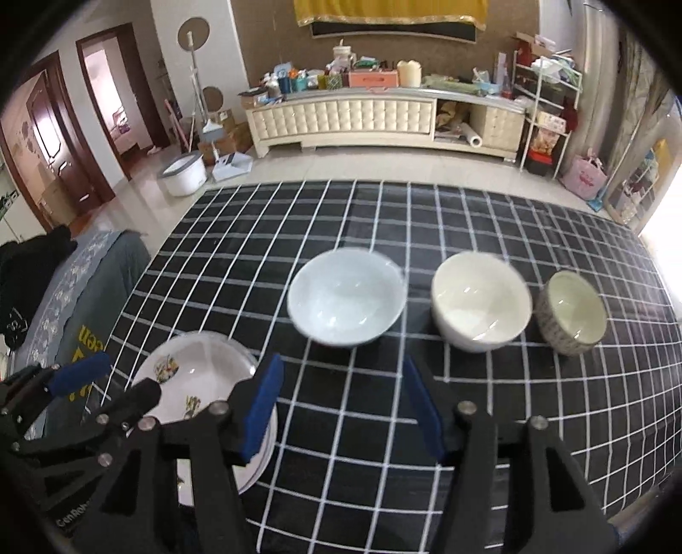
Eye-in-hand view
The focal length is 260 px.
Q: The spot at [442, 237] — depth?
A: 36.0 centimeters
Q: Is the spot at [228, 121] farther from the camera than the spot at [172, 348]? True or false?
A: true
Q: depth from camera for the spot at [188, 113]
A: 148.5 centimeters
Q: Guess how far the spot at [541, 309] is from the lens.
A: 23.3 centimeters
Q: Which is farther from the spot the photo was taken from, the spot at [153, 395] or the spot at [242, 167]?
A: the spot at [242, 167]
